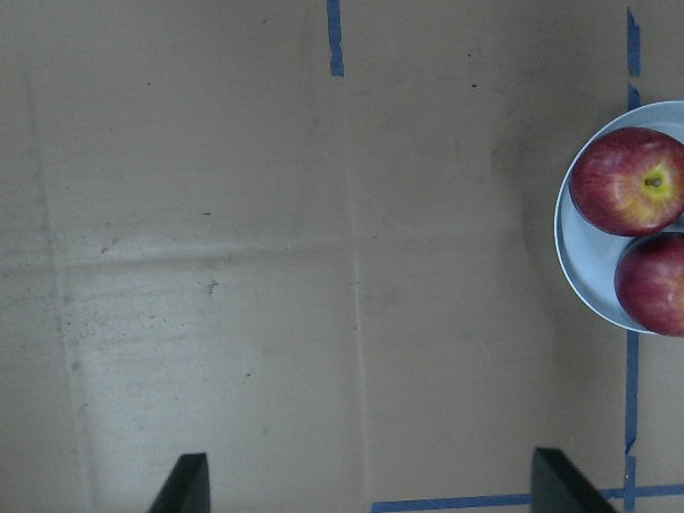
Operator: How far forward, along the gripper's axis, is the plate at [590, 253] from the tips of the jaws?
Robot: 0.275 metres
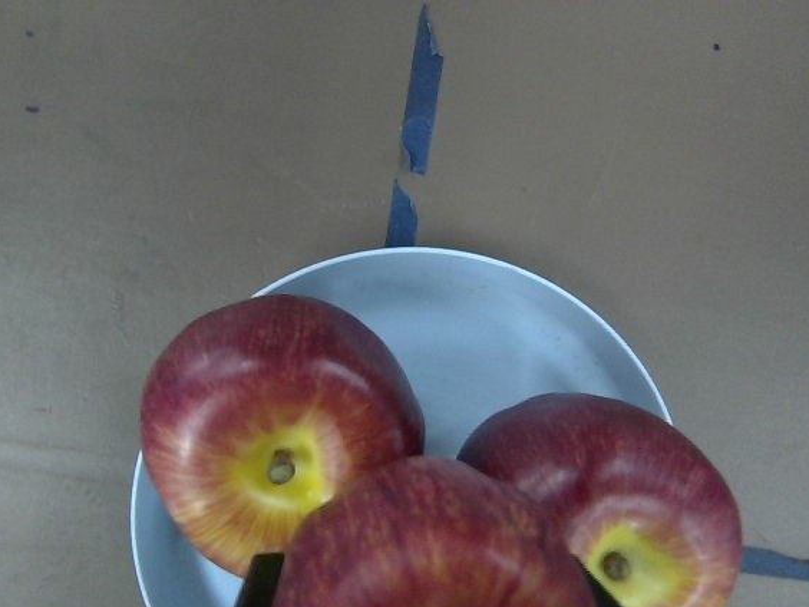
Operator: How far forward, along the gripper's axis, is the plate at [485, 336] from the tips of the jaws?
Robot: 0.070 metres
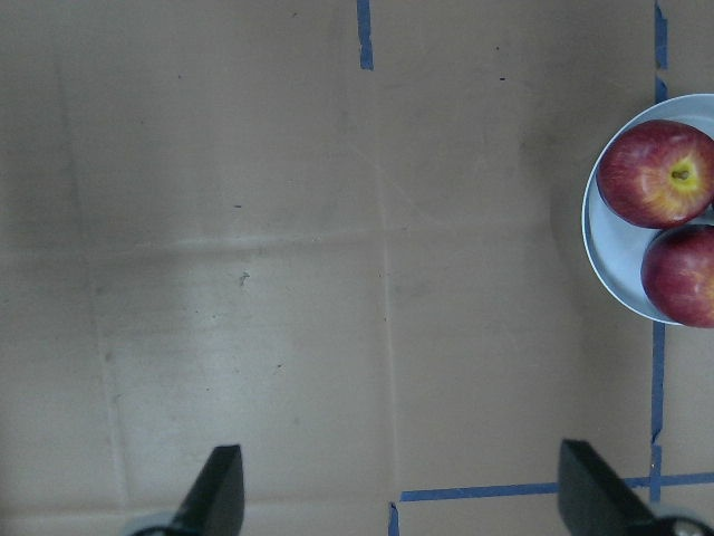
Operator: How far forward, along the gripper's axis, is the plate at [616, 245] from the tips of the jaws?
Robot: 0.271 metres
